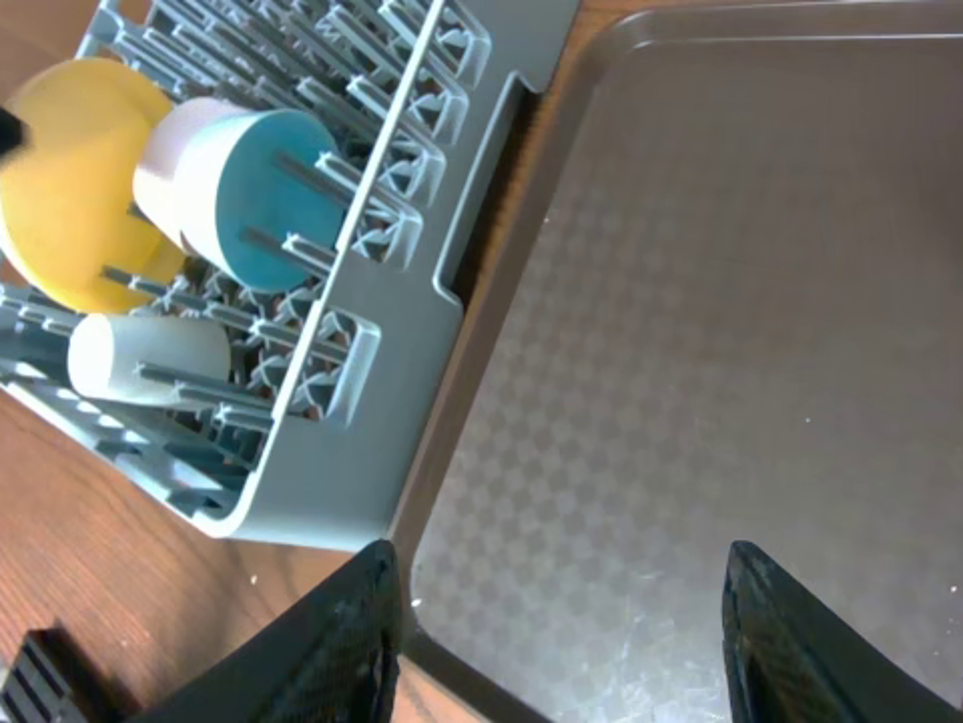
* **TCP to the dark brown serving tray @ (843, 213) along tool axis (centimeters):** 24.5
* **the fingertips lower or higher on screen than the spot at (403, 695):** higher
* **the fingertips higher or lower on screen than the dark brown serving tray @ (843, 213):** lower
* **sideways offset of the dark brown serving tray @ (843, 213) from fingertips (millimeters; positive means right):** +139
